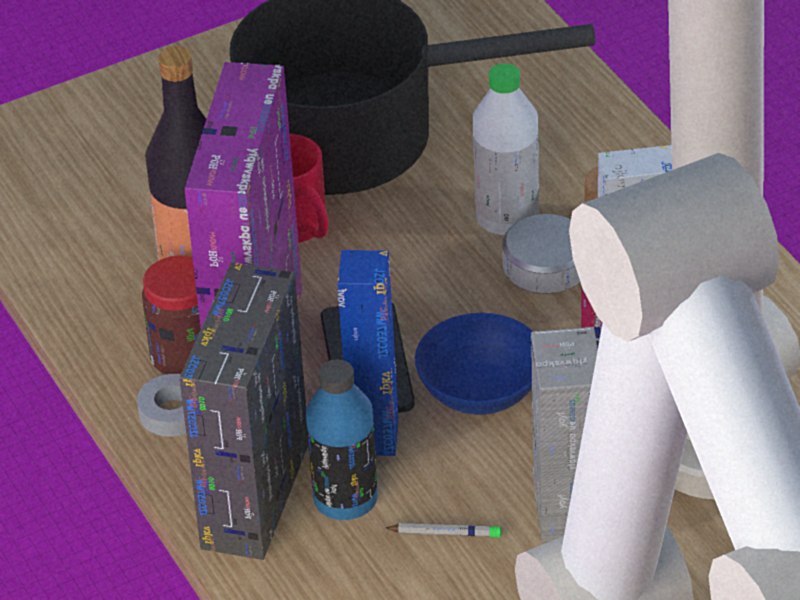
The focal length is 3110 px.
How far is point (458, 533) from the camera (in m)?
2.770
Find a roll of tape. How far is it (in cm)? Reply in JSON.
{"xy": [156, 414], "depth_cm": 287.6}
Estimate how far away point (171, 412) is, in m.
2.877
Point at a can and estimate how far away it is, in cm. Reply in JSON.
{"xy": [540, 254], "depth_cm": 299.2}
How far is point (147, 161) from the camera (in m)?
2.880
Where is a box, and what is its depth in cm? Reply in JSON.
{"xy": [245, 410], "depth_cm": 263.5}
